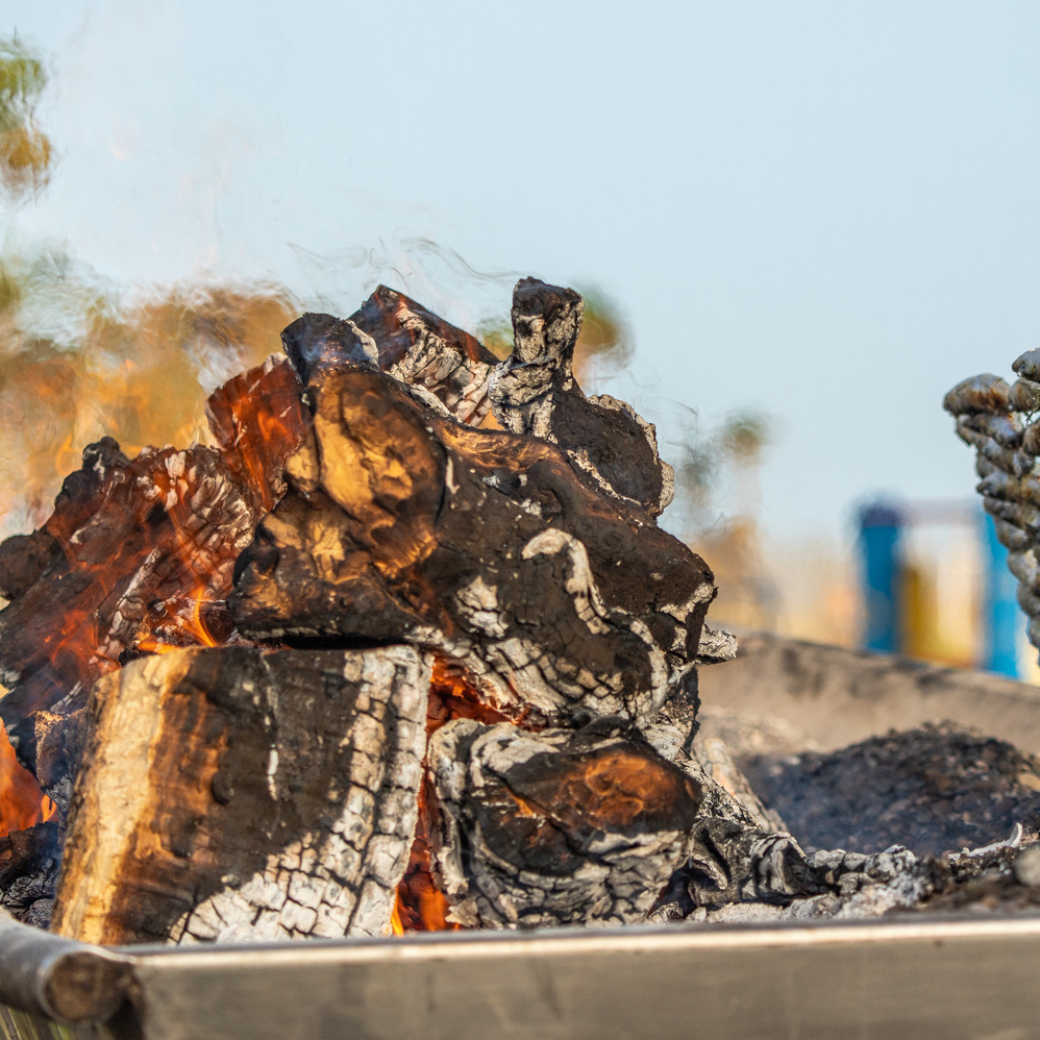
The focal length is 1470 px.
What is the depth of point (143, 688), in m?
0.99
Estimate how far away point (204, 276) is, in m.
1.51
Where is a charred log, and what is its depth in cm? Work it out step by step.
Location: (472, 558)
Opposite edges: (292, 487), (698, 648)
Size in the image = √((698 − 292)² + (648 − 487)²) = 437 px
True size ≈ 31.6 cm
Depth = focal length × true size / size in the image = 1470 × 31.6 / 437 = 106.3 cm
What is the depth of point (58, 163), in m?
1.61
